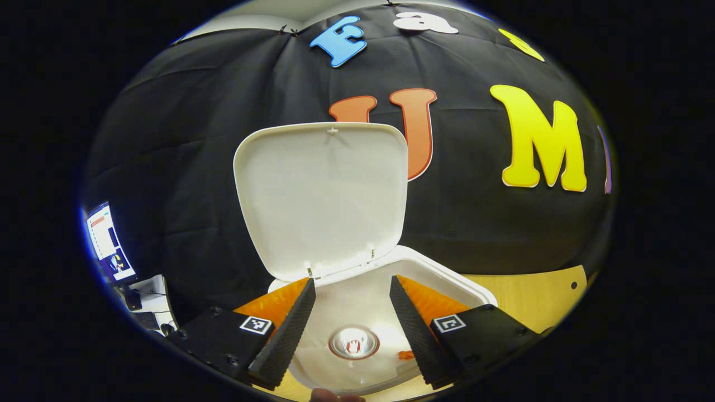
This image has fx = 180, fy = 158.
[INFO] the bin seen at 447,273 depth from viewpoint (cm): 18
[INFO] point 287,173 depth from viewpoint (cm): 16
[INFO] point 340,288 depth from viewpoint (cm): 22
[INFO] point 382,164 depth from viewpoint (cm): 21
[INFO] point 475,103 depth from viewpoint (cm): 28
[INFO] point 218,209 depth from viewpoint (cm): 50
